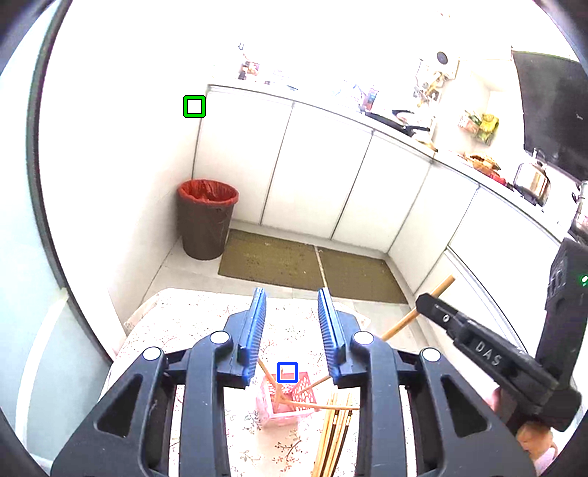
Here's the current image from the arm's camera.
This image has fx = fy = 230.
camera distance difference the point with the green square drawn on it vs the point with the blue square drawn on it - 0.437m
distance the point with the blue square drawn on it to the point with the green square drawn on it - 0.943m
